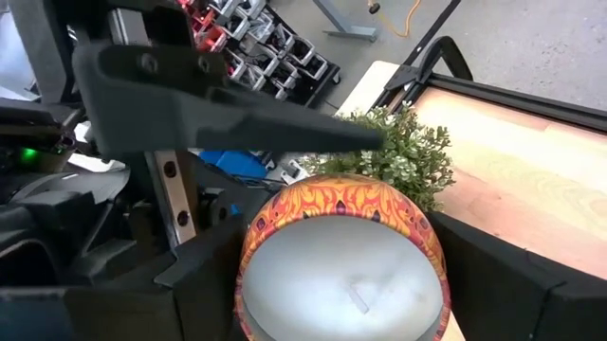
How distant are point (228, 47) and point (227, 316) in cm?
206.0

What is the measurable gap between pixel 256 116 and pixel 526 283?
7.3cm

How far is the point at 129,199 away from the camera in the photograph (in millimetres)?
119

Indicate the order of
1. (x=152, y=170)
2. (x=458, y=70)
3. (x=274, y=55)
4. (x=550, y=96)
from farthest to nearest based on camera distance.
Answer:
(x=274, y=55), (x=550, y=96), (x=458, y=70), (x=152, y=170)

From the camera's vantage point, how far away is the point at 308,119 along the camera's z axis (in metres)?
0.089

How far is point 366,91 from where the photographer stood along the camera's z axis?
0.691 meters

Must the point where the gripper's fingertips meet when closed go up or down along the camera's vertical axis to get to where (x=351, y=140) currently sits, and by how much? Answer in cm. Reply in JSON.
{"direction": "up", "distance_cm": 2.7}

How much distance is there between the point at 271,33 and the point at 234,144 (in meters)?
2.061

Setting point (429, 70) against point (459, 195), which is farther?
point (429, 70)

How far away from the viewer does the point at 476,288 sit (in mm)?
77

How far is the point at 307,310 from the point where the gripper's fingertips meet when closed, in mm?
31

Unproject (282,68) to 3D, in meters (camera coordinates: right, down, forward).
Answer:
(-0.156, -0.699, 2.069)

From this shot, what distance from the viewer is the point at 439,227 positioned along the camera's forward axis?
3.72 inches

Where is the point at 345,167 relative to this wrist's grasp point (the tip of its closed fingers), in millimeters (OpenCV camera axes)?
(36, -25, 250)

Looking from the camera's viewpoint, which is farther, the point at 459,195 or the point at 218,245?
the point at 459,195

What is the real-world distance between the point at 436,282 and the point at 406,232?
0.019m

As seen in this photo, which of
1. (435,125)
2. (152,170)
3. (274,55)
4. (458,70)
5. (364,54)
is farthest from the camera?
(364,54)

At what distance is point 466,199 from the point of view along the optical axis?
0.443m

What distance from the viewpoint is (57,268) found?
0.340ft

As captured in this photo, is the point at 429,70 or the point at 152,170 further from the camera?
the point at 429,70

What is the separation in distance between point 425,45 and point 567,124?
162.0cm

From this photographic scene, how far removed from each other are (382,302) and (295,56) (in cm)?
215.2

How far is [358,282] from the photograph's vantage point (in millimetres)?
85

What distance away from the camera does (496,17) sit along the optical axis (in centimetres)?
159.6

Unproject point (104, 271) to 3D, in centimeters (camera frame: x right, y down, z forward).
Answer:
(-6.8, 3.4, 10.4)

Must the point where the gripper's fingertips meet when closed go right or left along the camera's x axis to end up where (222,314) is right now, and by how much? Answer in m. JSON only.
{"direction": "left", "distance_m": 0.033}

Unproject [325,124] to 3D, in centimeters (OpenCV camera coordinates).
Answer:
(0.6, -1.4, 8.7)
